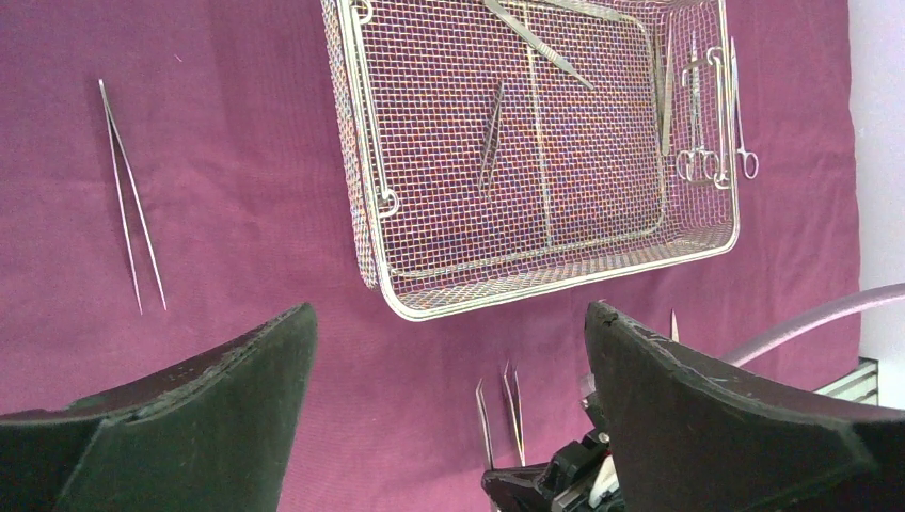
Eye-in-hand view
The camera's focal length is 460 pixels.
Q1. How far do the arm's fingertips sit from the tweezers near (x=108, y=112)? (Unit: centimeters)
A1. Estimated at 24.0 centimeters.

